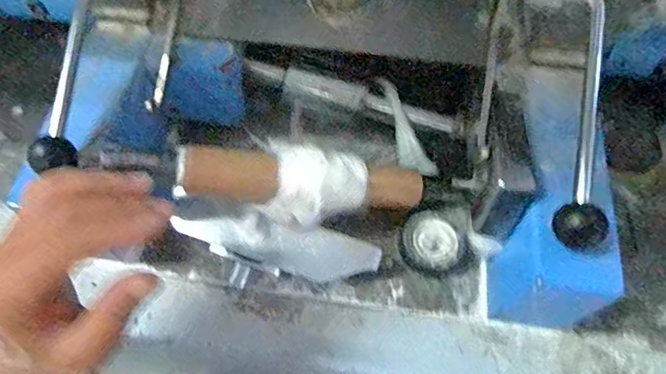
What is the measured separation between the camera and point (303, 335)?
1.235 feet

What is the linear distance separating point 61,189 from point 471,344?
0.30 m

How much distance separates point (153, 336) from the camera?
37.1 centimetres

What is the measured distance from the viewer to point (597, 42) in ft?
1.03

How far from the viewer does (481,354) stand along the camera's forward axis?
37.4 centimetres

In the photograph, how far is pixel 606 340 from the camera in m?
0.39

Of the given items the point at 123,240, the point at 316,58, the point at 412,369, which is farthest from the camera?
the point at 316,58

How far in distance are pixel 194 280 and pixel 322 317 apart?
0.11 metres

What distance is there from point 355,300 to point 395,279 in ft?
0.12

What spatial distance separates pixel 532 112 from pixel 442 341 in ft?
0.58

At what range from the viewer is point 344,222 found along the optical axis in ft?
1.27

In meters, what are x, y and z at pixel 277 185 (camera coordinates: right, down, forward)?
(-0.039, -0.001, 0.352)

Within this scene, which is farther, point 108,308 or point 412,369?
point 412,369

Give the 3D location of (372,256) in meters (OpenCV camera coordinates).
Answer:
(0.029, 0.052, 0.376)

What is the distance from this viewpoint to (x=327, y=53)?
0.41m

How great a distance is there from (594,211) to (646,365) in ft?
0.51

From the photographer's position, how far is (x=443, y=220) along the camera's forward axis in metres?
0.40

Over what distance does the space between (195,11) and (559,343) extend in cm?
37.6

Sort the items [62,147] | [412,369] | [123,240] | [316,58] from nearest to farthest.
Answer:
[123,240] → [62,147] → [412,369] → [316,58]

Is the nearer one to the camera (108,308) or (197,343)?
(108,308)

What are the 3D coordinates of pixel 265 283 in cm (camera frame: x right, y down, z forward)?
(-5.4, 7.7, 39.4)

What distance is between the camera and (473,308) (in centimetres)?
38.9

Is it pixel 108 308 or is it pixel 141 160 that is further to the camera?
pixel 141 160
